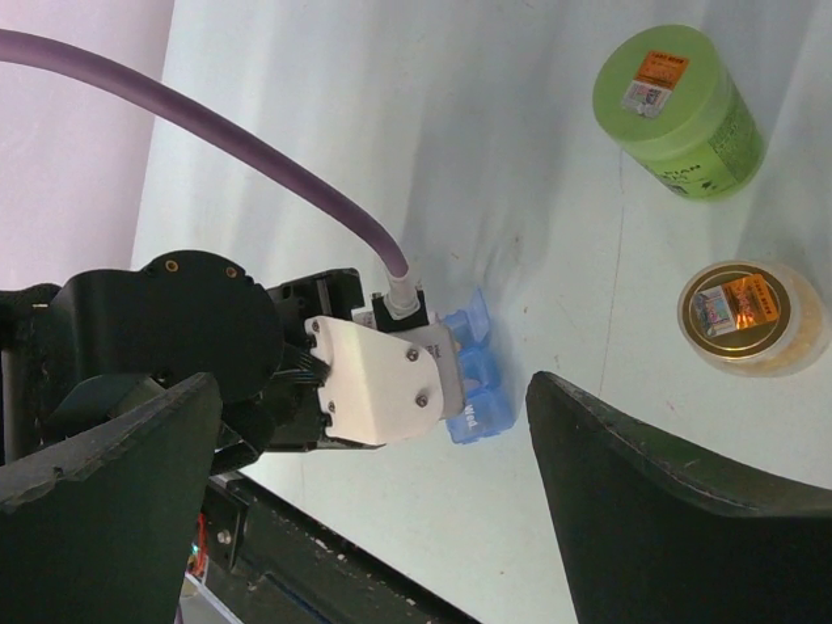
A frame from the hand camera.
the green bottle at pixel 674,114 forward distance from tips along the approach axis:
12.3 centimeters
